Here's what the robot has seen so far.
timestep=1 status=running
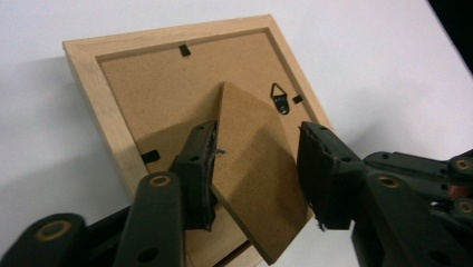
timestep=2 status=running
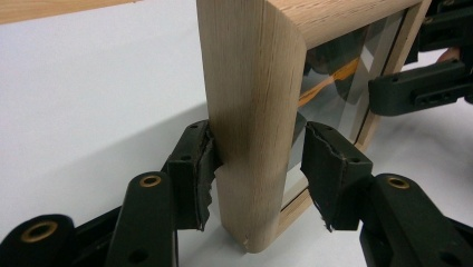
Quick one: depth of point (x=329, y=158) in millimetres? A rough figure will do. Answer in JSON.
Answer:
{"answer_mm": 74}
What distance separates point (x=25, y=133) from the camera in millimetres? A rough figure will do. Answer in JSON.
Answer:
{"answer_mm": 153}
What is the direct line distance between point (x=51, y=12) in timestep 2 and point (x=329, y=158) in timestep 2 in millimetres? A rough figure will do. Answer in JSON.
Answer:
{"answer_mm": 334}
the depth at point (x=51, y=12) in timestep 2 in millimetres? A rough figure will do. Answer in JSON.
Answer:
{"answer_mm": 266}
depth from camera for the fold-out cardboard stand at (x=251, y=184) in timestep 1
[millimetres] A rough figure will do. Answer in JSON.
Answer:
{"answer_mm": 82}
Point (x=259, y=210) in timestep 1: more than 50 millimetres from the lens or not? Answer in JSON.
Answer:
{"answer": true}
